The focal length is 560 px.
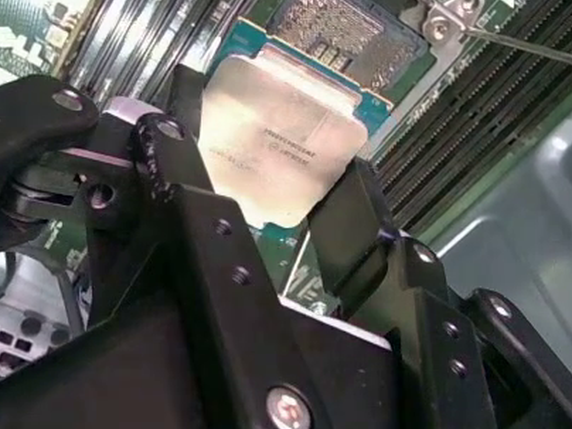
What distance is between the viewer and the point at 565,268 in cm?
19.9

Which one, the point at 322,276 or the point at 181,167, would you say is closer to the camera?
the point at 181,167

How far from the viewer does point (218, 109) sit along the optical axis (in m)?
0.135

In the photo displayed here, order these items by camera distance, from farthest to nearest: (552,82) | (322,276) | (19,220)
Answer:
(552,82), (322,276), (19,220)

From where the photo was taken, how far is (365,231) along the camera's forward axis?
134 mm

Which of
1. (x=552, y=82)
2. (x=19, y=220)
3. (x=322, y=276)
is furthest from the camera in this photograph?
(x=552, y=82)

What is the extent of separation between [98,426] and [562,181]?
20.2 cm

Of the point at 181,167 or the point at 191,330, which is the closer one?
the point at 191,330

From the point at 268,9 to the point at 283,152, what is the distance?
69 mm

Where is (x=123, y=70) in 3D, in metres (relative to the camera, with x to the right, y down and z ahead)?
(-0.059, -0.052, 0.195)

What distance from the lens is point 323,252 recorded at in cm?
14.7

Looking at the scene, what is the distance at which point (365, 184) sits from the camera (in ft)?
0.467

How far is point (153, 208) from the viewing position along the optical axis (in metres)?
0.093

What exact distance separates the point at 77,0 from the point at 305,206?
0.107 m

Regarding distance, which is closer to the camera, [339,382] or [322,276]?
[339,382]

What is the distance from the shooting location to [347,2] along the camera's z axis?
0.185 metres

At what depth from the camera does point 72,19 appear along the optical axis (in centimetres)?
18.4

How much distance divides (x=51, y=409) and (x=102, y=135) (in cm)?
6.3

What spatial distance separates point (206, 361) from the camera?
2.68 inches

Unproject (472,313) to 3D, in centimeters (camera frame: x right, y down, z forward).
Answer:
(3.7, 2.0, 11.8)

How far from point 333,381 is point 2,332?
0.844 ft

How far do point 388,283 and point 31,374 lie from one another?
75 mm

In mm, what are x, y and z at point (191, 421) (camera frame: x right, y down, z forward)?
(-11, 23, 65)
